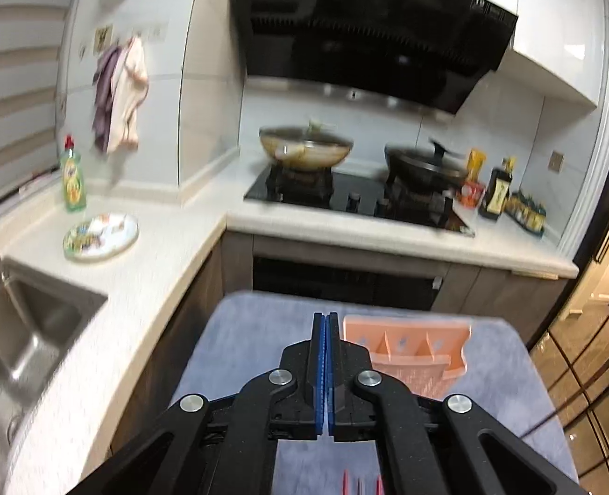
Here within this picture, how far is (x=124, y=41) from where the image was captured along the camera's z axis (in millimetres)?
502

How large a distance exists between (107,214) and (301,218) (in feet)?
1.762

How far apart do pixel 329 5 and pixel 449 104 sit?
0.635 metres

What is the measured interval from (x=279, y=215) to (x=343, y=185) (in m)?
0.387

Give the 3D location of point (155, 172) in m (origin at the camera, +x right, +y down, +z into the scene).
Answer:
(-0.418, -0.208, 0.707)

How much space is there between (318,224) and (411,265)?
0.301m

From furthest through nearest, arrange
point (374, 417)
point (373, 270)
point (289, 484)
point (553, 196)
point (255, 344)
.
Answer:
1. point (553, 196)
2. point (373, 270)
3. point (255, 344)
4. point (289, 484)
5. point (374, 417)

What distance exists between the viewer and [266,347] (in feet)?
1.574

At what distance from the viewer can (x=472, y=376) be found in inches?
17.07

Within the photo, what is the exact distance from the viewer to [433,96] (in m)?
0.957

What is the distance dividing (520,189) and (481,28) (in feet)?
2.926

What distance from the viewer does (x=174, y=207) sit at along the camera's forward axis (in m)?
0.741

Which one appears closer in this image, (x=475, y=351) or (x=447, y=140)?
(x=475, y=351)

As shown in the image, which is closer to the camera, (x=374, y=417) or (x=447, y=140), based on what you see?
(x=374, y=417)

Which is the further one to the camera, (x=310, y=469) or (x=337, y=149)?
(x=337, y=149)

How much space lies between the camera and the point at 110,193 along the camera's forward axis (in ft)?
2.403

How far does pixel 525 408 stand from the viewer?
35.2cm

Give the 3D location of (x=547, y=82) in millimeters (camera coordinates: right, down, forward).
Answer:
(975, -681, 703)

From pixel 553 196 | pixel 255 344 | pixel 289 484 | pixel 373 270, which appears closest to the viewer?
pixel 289 484

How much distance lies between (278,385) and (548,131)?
158.7 cm

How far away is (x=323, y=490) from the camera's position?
0.270 meters

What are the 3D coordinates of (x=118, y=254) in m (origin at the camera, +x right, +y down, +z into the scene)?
(-0.403, 0.016, 0.526)

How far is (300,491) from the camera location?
10.55 inches
